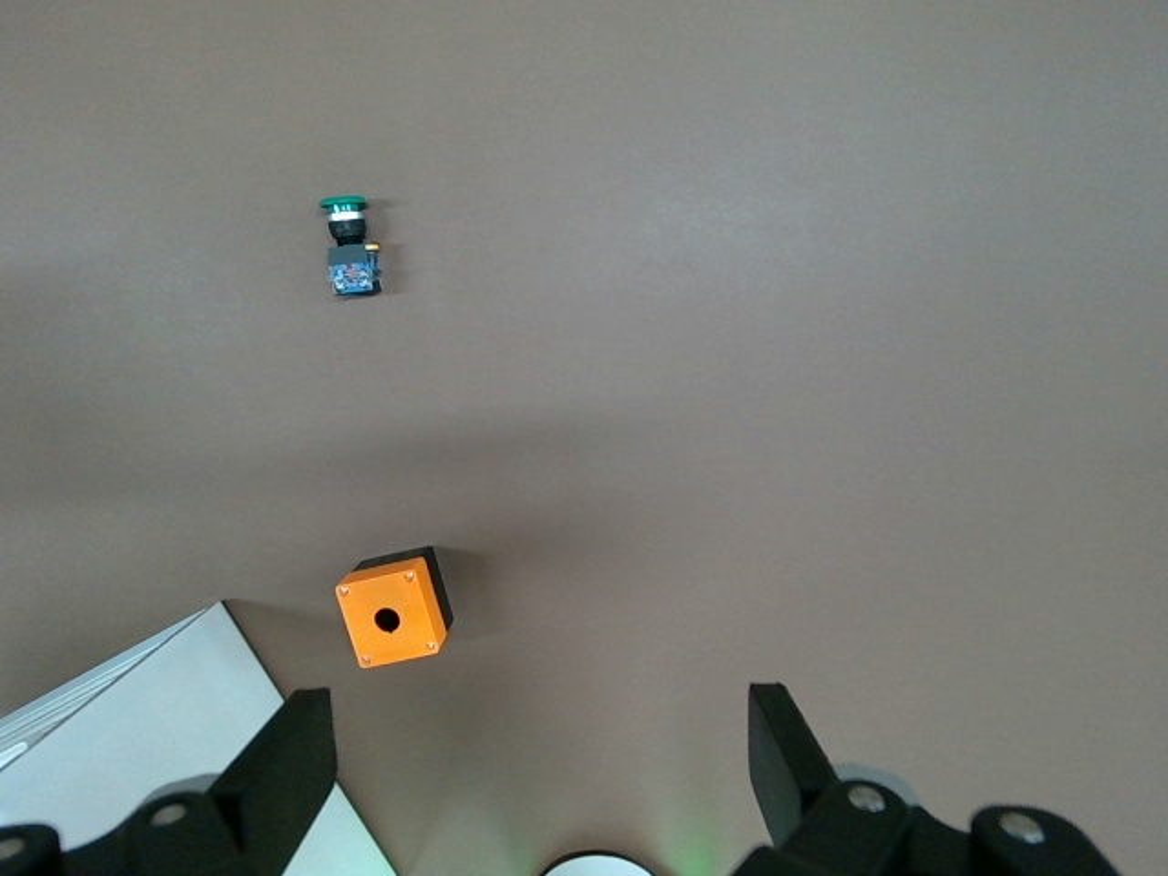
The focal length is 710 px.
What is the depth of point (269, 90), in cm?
57.9
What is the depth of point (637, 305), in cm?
60.3
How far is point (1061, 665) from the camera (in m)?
0.652
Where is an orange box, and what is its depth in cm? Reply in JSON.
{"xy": [395, 606], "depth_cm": 59.4}
